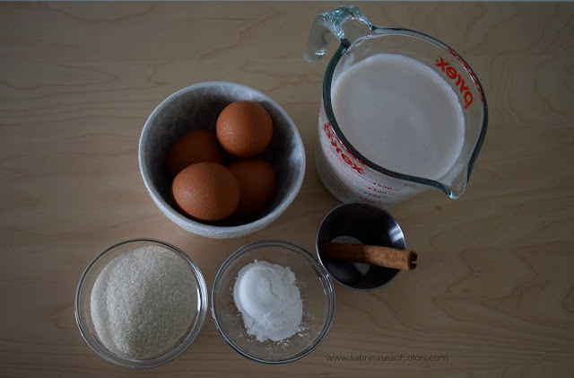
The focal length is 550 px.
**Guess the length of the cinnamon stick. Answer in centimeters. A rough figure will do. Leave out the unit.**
8

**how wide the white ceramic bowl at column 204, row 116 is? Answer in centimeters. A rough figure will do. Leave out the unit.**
14

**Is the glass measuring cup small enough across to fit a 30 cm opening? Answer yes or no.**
yes

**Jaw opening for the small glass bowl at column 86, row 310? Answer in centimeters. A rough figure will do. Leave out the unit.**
11

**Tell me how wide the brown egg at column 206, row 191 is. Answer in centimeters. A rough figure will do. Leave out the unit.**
5

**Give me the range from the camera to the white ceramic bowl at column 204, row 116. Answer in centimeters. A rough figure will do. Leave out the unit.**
48

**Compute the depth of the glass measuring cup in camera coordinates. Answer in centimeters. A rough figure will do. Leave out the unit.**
42

